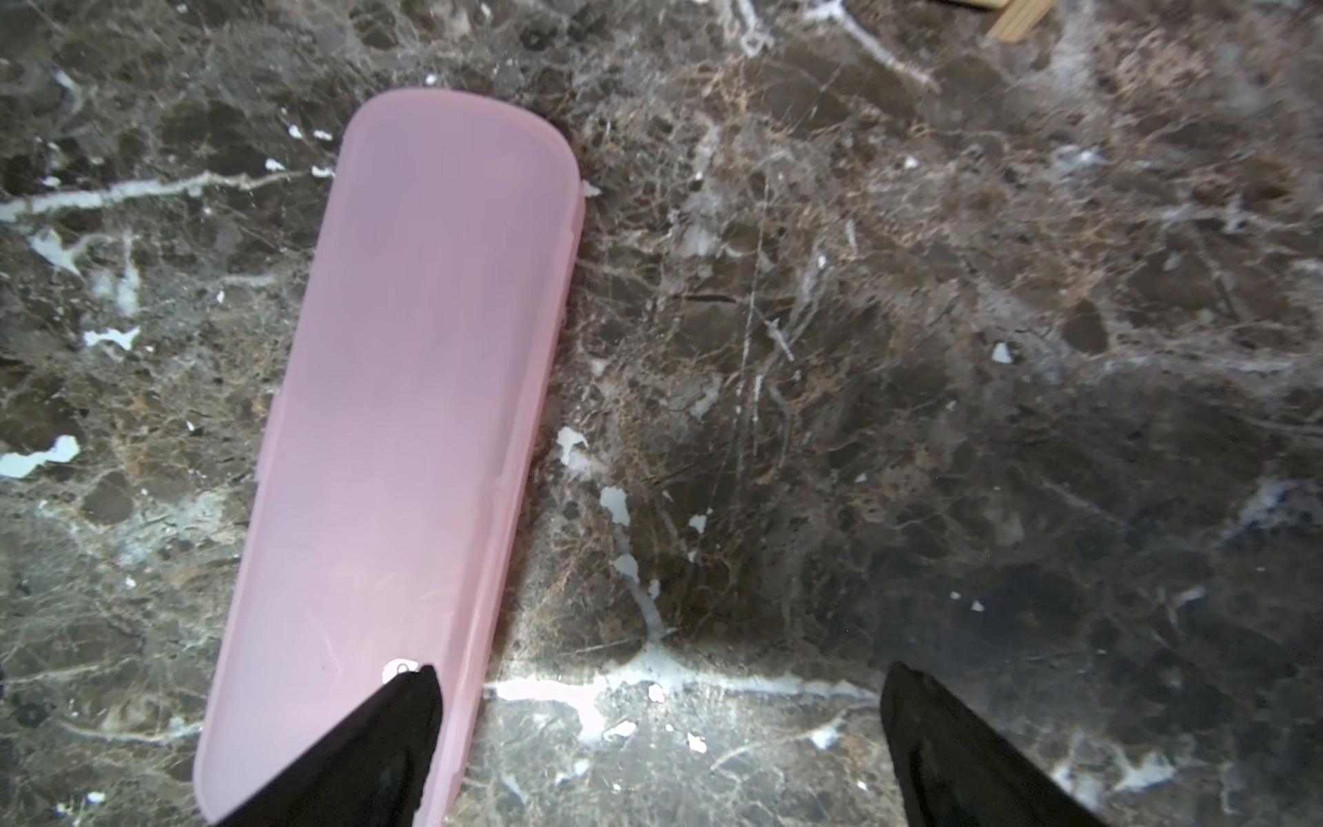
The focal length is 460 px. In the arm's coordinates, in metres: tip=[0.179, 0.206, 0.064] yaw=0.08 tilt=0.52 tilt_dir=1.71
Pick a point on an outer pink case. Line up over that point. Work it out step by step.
Outer pink case: at (402, 426)
Where the gripper would land: (664, 597)
Gap right in the image ≈ -0.088 m
Gap up in the image ≈ 0.052 m
Image right, in the arm's axes = (cos(yaw), sin(yaw)) = (cos(0.08), sin(0.08)) = (0.997, 0.080)
Image up, in the arm's axes = (-sin(yaw), cos(yaw)) = (-0.080, 0.997)
Move = gap right * image right + gap up * image up = -0.088 * (0.997, 0.080) + 0.052 * (-0.080, 0.997) = (-0.092, 0.045) m
Goal = tip + move = (0.179, 0.206) + (-0.092, 0.045) = (0.087, 0.251) m
Distance to move = sqrt((-0.092)^2 + 0.045^2) = 0.102 m
Lined up to begin with (within 0.02 m)? 0.102 >= 0.02, so no
